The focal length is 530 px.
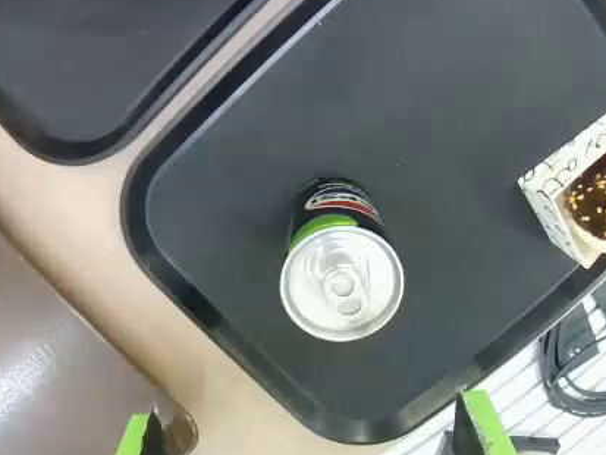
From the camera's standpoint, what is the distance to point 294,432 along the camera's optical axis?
14.81 inches

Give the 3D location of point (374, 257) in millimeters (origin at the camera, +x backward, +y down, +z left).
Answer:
(-218, 12, -30)

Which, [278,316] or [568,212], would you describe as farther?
[278,316]

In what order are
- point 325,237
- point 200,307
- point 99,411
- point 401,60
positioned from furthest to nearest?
1. point 99,411
2. point 200,307
3. point 401,60
4. point 325,237

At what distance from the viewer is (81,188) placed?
331 millimetres

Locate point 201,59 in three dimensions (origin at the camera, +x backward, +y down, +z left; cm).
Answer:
(-30.4, -10.1, 5.9)

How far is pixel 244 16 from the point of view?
0.30m

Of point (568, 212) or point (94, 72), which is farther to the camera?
point (94, 72)

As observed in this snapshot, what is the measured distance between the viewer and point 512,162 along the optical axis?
0.32 m

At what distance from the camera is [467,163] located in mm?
321

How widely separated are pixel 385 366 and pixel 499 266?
10.4 cm

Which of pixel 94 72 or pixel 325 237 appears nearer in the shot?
pixel 325 237

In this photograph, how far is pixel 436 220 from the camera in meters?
0.33

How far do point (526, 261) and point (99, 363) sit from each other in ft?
1.02

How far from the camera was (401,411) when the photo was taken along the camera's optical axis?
14.52 inches

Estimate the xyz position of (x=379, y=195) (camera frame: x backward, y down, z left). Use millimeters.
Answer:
(-328, -20, -47)

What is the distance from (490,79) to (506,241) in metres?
0.10

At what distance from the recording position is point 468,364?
1.175 feet

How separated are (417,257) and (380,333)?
58 millimetres

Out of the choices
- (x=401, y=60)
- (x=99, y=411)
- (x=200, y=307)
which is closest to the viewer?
(x=401, y=60)

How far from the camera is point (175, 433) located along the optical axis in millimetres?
372

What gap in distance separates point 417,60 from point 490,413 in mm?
237

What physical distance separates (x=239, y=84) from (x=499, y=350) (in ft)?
0.82
